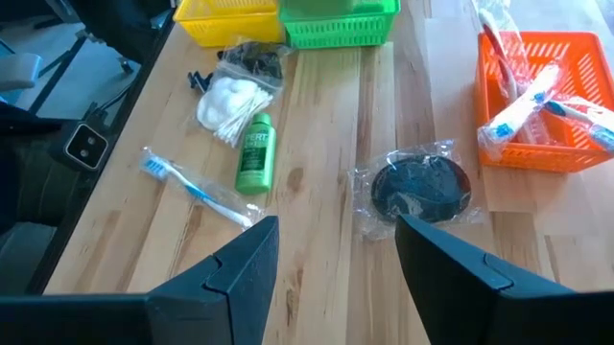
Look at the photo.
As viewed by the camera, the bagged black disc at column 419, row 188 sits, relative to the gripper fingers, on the right.
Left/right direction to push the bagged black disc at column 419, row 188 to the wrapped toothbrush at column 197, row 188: left.
